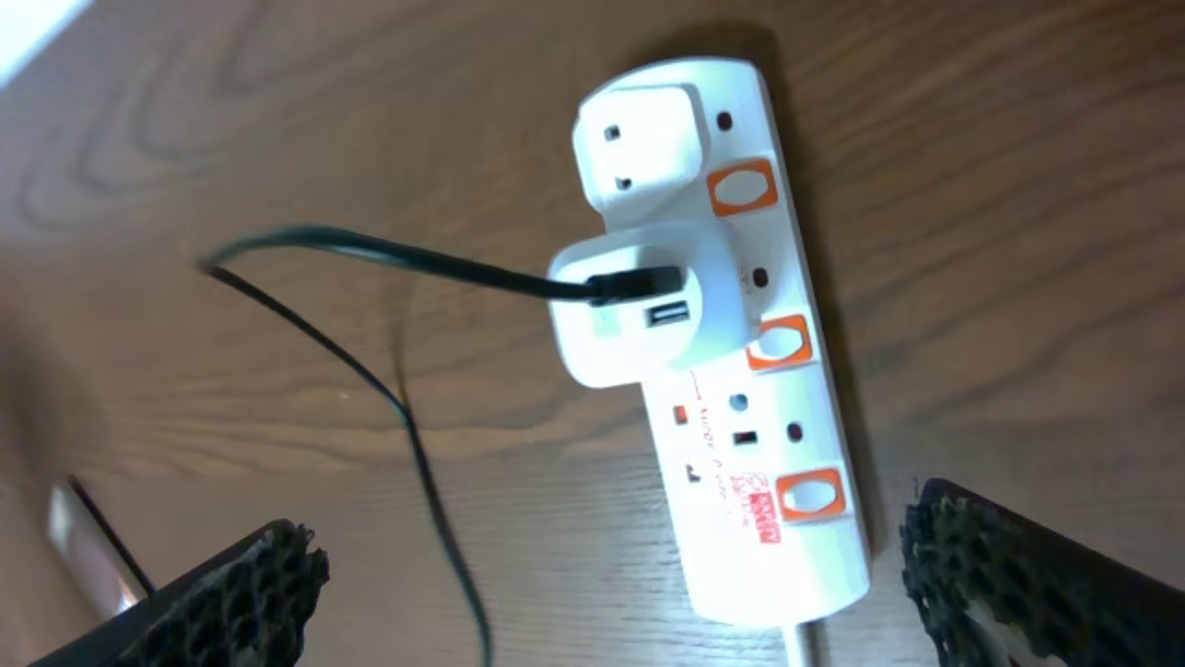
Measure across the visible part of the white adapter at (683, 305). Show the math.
Physical span: about 20.5 cm
Edges: (631, 73), (755, 625)
Apparent span = sqrt((755 - 631)^2 + (625 - 73)^2) = 566 px
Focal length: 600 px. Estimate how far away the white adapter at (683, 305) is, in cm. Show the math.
Distance from the camera = focal length * physical span / apparent span = 600 * 20.5 / 566 = 21.7 cm
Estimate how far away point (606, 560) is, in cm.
27.7
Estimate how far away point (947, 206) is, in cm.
19.6
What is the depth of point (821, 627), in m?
0.234
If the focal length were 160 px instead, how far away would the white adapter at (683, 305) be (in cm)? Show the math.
Distance from the camera = focal length * physical span / apparent span = 160 * 20.5 / 566 = 5.8 cm
